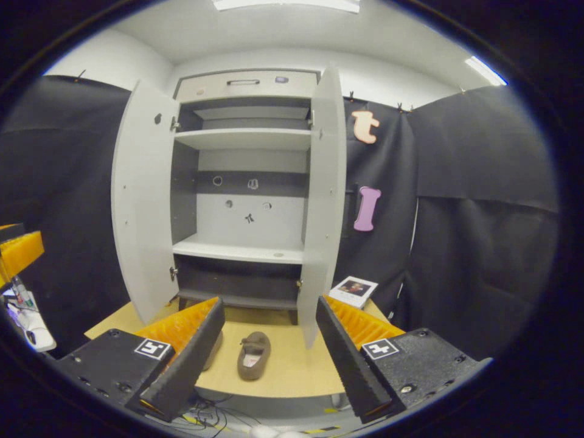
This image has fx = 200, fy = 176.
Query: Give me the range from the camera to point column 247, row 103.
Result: 58.9 cm
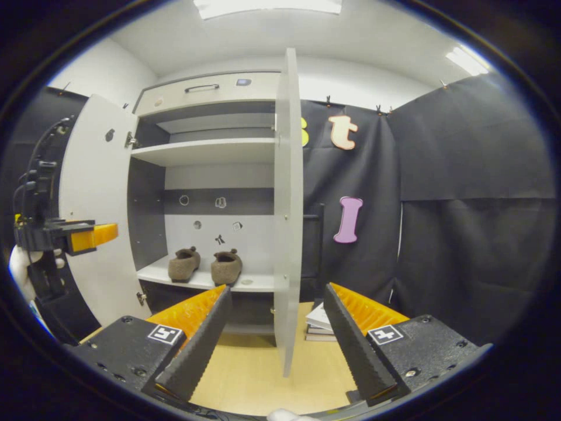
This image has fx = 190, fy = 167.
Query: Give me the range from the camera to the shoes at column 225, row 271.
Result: 47.0 cm
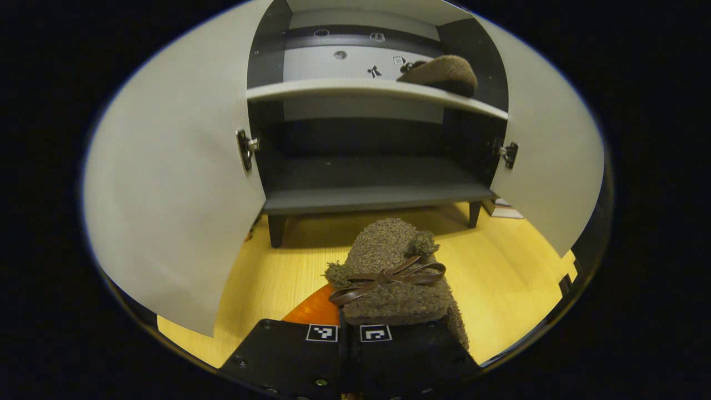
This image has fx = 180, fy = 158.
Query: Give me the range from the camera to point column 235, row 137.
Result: 15.6 cm
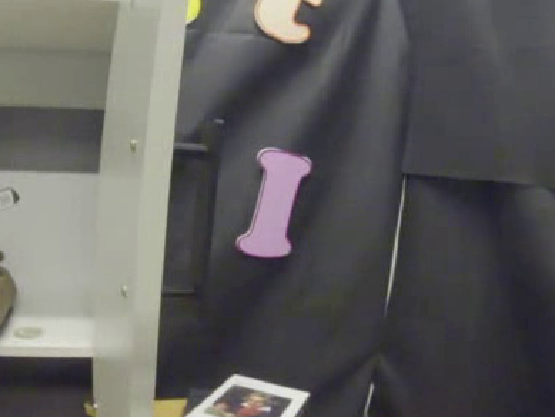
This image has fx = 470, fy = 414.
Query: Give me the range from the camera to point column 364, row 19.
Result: 124.6 cm
